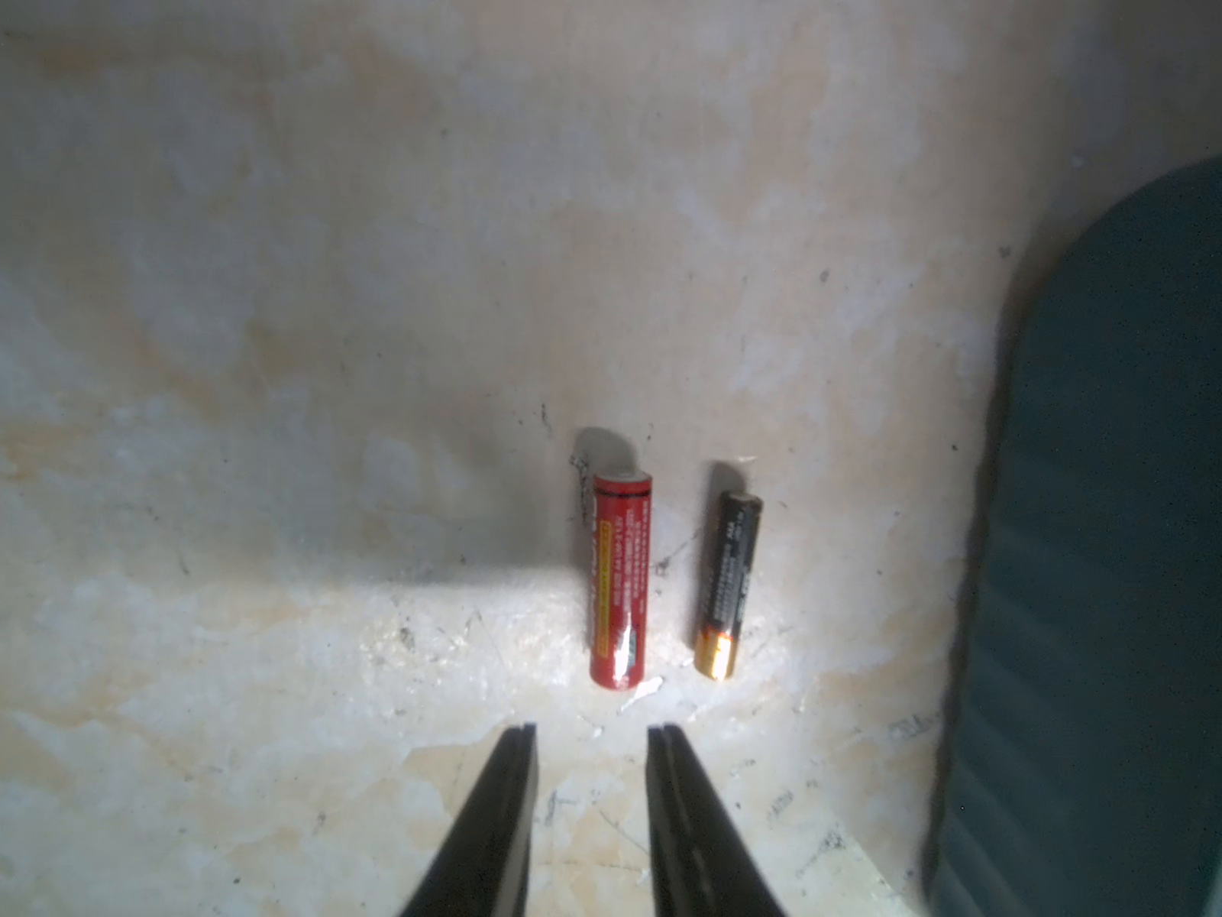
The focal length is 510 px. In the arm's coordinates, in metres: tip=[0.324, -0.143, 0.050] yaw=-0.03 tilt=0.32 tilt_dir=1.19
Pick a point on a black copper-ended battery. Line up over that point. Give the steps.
Black copper-ended battery: at (717, 644)
Going straight down, the gripper lands at: (593, 671)
Gap right in the picture ≈ 0.030 m
Gap up in the picture ≈ 0.004 m
Picture right, in the arm's axes = (cos(yaw), sin(yaw)) = (cos(-0.03), sin(-0.03)) = (1.000, -0.030)
Picture up, in the arm's axes = (-sin(yaw), cos(yaw)) = (0.030, 1.000)
Move = gap right * picture right + gap up * picture up = 0.030 * (1.000, -0.030) + 0.004 * (0.030, 1.000) = (0.030, 0.003) m
Target = tip + move = (0.324, -0.143) + (0.030, 0.003) = (0.354, -0.140) m
Length of the move = sqrt(0.030^2 + 0.003^2) = 0.030 m
Lined up before moving (within 0.02 m)? 0.030 >= 0.02, so no
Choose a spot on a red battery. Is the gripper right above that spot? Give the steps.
Red battery: at (625, 488)
Going straight down, the gripper lands at: (593, 671)
Gap right in the picture ≈ 0.007 m
Gap up in the picture ≈ 0.042 m
Picture right, in the arm's axes = (cos(yaw), sin(yaw)) = (cos(-0.03), sin(-0.03)) = (1.000, -0.030)
Picture up, in the arm's axes = (-sin(yaw), cos(yaw)) = (0.030, 1.000)
Move = gap right * picture right + gap up * picture up = 0.007 * (1.000, -0.030) + 0.042 * (0.030, 1.000) = (0.008, 0.042) m
Target = tip + move = (0.324, -0.143) + (0.008, 0.042) = (0.332, -0.101) m
Length of the move = sqrt(0.008^2 + 0.042^2) = 0.043 m
Lined up (within 0.02 m)? 0.043 >= 0.02, so no
